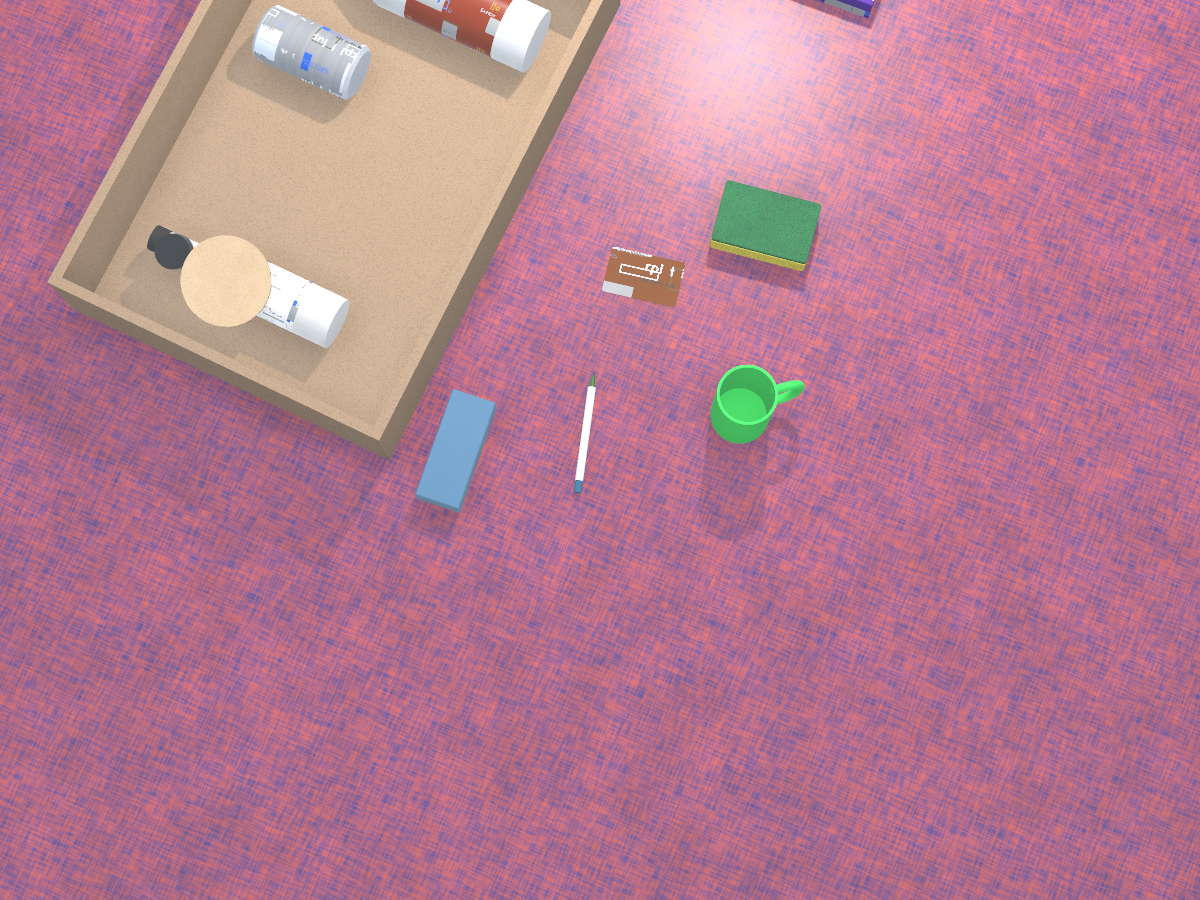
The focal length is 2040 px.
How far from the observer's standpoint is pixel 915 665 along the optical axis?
2.255 metres

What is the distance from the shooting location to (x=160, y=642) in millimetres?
2254

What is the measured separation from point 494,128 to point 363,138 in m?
0.151

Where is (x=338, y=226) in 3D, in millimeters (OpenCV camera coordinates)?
(-299, -255, 2337)

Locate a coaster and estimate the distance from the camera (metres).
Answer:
(226, 281), 2.258 metres

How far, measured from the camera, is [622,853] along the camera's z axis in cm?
221.7

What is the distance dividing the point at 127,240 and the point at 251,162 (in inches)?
6.57

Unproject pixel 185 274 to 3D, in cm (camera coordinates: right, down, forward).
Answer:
(-45.8, -19.4, 225.9)

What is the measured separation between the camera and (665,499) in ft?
7.501

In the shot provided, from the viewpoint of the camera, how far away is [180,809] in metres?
2.222

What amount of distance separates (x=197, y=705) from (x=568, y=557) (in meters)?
0.438

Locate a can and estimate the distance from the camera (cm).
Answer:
(311,52), 230.6 cm

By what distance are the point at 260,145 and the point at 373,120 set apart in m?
0.133

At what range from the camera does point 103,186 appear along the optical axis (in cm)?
222.2

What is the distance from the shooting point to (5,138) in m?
2.356

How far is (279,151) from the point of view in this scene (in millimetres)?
2352
